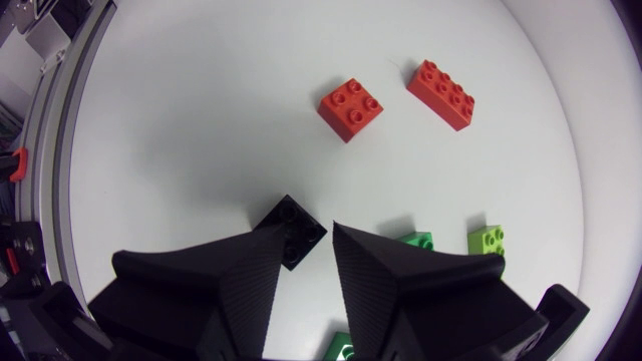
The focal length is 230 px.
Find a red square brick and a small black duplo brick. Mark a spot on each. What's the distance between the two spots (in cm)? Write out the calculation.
Red square brick: pixel (351, 108), depth ~ 14.3 cm
Small black duplo brick: pixel (293, 229), depth ~ 12.3 cm
Offset across the image ~ 8.1 cm
Depth offset = 14.3 - 12.3 = 2.0 cm
Distance = sqrt(offset across the image**2 + depth offset**2) = sqrt(8.1**2 + 2.0**2) = 8.3 cm
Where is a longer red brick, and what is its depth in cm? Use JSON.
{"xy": [441, 93], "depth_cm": 16.0}
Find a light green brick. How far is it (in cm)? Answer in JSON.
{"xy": [487, 239], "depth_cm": 13.9}
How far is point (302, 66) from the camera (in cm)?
16.7
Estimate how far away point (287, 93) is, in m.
0.160
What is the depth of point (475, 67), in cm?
21.0
